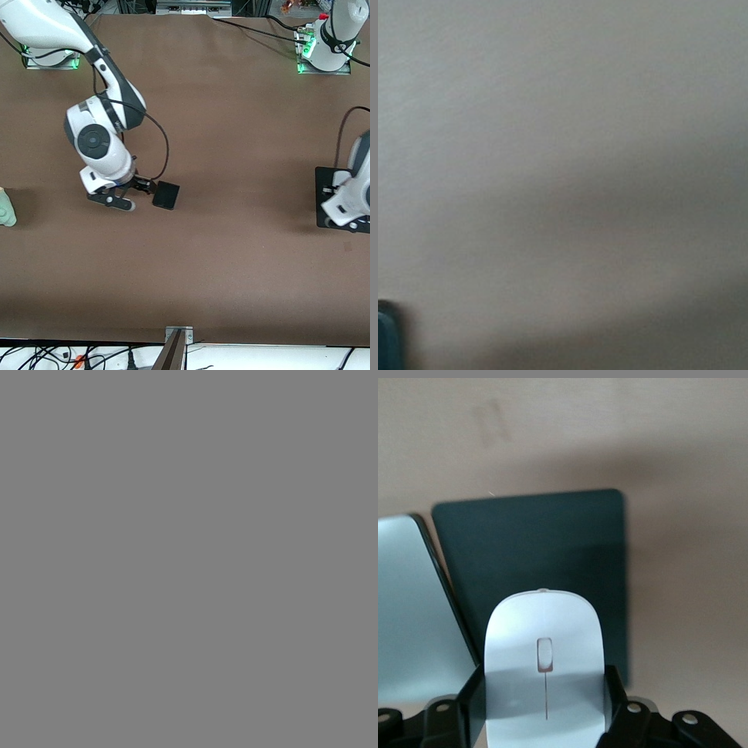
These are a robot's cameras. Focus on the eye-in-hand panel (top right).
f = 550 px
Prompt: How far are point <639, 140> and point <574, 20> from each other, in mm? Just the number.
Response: 53

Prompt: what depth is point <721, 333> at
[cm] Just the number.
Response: 23.1

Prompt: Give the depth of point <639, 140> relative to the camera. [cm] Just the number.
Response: 22.5

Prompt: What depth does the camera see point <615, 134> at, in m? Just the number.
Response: 0.224

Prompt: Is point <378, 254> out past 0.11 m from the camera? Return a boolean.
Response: true

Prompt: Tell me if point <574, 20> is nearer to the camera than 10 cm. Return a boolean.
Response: false

